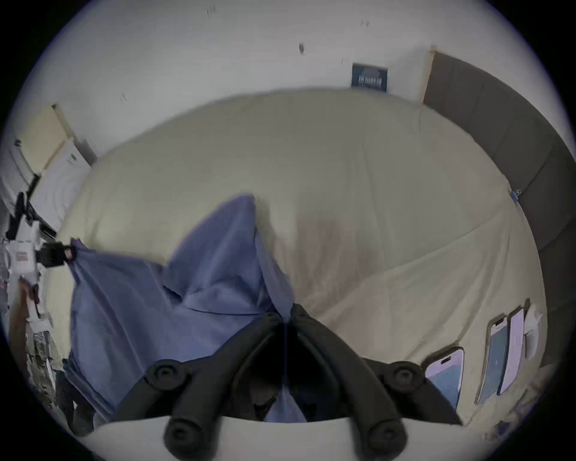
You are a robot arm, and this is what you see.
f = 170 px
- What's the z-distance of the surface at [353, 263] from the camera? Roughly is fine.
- Looks like 17 cm.
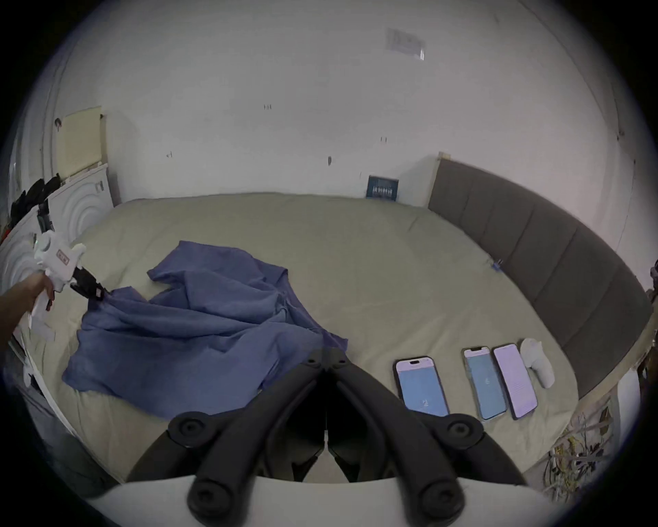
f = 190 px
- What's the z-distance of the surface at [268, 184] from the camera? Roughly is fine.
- Looks like 97 cm.
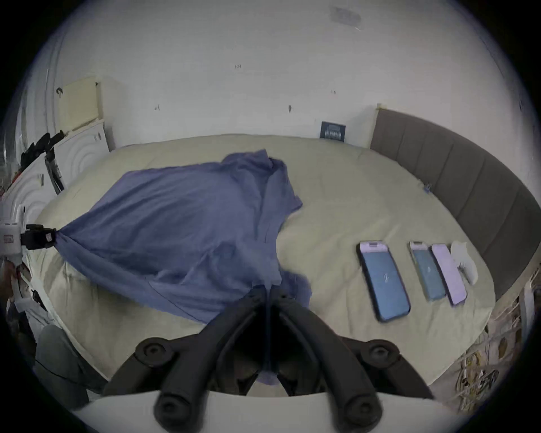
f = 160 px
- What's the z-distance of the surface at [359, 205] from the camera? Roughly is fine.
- Looks like 36 cm.
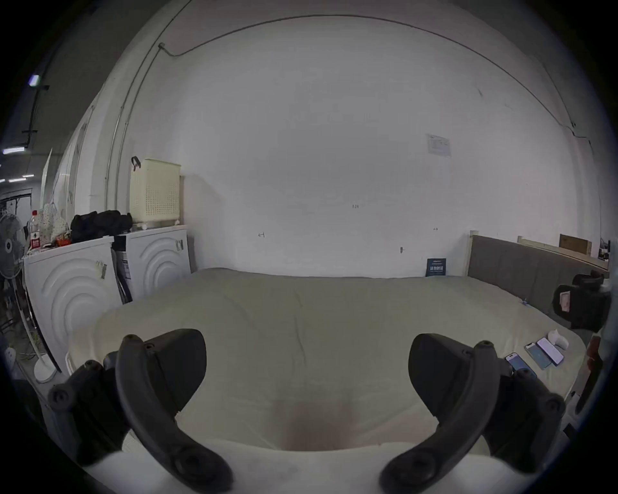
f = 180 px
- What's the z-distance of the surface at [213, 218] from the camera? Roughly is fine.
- Looks like 127 cm.
